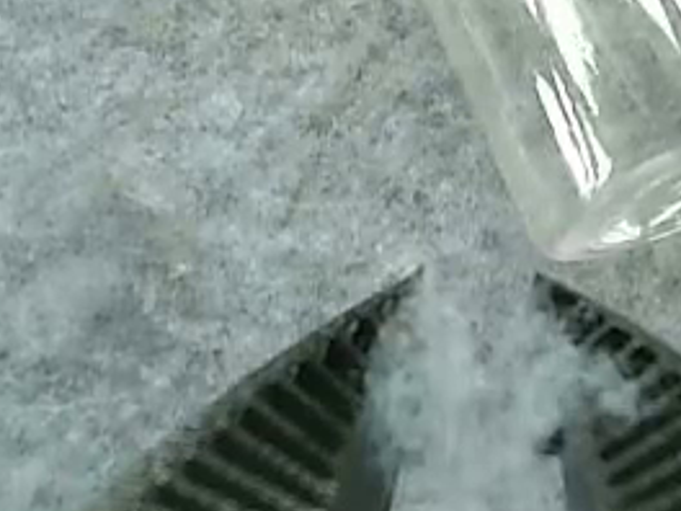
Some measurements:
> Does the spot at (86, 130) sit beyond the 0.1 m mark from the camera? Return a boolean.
true
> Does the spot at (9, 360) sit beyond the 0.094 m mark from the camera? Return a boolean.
true
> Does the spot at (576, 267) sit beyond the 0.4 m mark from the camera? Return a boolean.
false
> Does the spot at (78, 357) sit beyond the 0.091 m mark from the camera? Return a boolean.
true
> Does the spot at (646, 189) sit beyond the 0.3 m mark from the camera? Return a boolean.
false
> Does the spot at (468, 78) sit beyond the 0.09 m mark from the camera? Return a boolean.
true
